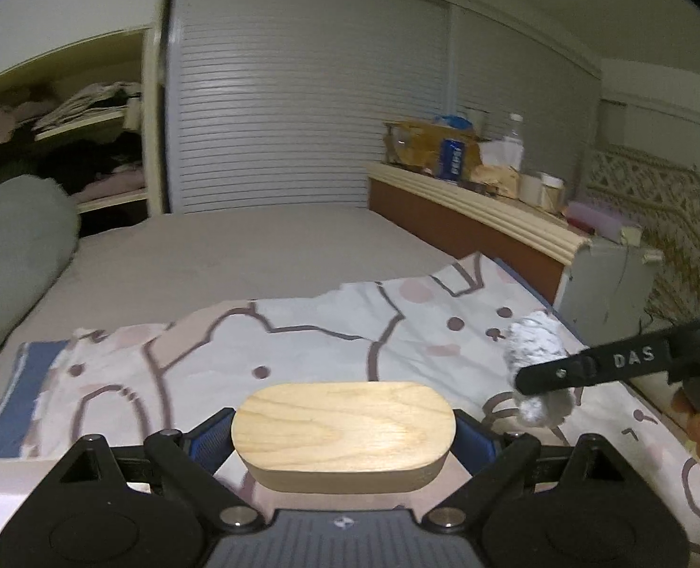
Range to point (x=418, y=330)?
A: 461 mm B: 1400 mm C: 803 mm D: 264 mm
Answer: A: 461 mm
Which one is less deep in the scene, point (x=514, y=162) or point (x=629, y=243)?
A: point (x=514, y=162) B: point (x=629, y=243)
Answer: B: point (x=629, y=243)
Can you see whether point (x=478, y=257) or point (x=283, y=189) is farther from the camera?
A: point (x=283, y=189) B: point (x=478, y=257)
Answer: A: point (x=283, y=189)
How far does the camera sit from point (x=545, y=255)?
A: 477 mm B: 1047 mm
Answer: A: 477 mm
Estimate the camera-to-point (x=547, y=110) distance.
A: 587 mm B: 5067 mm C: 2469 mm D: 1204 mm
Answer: D: 1204 mm
